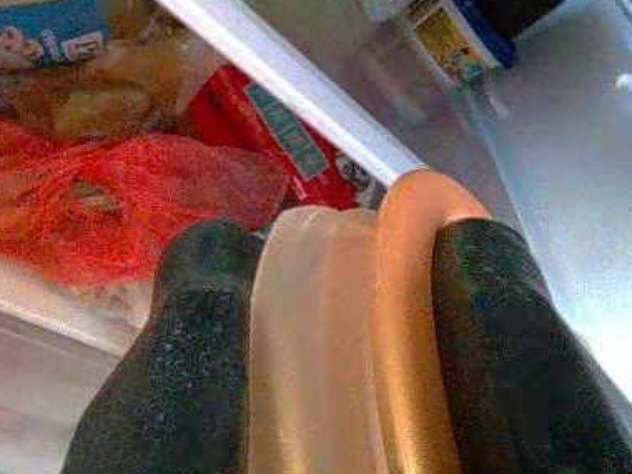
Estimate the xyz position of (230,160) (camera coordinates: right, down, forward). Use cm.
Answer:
(-4.9, -4.4, 38.5)

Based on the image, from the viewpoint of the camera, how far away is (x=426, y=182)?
0.104 m

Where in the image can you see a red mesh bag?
(100, 205)

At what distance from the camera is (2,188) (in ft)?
1.147

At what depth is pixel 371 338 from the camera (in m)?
0.075

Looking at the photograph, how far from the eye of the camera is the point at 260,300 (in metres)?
0.083

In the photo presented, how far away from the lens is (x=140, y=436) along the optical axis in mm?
58

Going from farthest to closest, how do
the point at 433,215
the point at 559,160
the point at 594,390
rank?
1. the point at 559,160
2. the point at 433,215
3. the point at 594,390

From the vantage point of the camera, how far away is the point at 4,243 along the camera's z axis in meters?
0.359

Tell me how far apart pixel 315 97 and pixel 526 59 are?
1.105 feet

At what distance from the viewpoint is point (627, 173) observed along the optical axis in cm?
47.9

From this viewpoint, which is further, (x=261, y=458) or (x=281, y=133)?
(x=281, y=133)

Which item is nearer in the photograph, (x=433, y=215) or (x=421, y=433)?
(x=421, y=433)

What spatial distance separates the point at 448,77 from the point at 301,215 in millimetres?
501

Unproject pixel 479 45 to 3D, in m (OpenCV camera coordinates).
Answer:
(0.132, -0.154, 0.549)

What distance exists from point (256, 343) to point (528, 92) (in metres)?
0.528

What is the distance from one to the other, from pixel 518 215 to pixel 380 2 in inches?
7.38

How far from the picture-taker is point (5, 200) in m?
0.351
